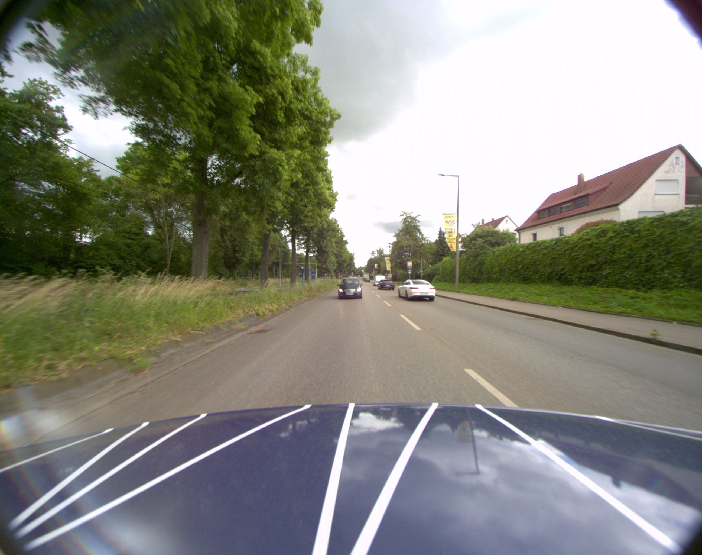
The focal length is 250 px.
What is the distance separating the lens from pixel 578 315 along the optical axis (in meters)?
9.82

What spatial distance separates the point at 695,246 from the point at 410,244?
3903cm

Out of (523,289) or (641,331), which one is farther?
(523,289)

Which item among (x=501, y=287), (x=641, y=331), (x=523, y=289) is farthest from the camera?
(x=501, y=287)

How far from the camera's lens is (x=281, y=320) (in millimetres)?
10077

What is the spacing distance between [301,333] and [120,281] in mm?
23346

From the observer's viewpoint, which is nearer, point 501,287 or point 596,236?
point 596,236

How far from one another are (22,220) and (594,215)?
43.6m

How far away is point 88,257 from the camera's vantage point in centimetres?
1884

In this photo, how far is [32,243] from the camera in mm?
15984

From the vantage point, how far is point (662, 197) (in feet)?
68.5

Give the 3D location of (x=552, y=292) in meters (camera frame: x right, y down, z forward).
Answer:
(10.93, 0.67, 13.44)

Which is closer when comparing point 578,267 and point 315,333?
point 315,333

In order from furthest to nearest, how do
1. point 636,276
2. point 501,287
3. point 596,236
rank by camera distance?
1. point 501,287
2. point 596,236
3. point 636,276

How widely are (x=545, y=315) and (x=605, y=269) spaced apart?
4908mm

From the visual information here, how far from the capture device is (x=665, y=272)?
9.14m

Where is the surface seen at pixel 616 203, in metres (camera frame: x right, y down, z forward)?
(22.59, -6.53, 21.09)

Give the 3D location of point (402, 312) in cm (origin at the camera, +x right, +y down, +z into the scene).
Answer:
(233, 149, 1158)

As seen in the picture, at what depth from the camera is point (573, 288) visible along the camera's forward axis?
13220 millimetres

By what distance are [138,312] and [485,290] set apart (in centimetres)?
2079

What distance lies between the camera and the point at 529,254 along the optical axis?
16.4 m

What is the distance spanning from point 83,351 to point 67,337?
17.1 inches

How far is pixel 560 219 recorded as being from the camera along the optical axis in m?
26.7
